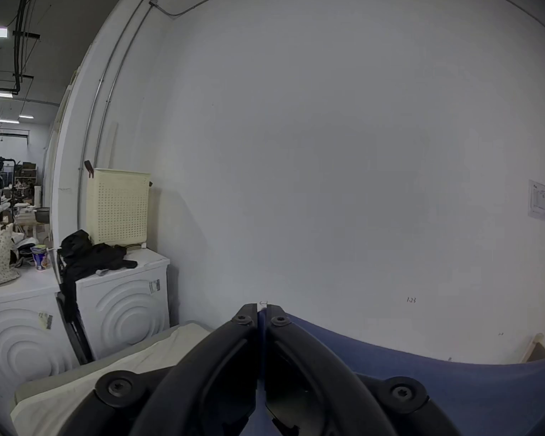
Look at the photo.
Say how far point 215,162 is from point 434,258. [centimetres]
Around 111 centimetres.
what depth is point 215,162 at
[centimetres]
102 centimetres from the camera.
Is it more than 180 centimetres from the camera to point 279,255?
No
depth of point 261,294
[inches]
It's about 37 inches away.
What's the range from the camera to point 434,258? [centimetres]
It's 61 centimetres away.
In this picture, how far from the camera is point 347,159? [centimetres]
Approximately 75 centimetres.
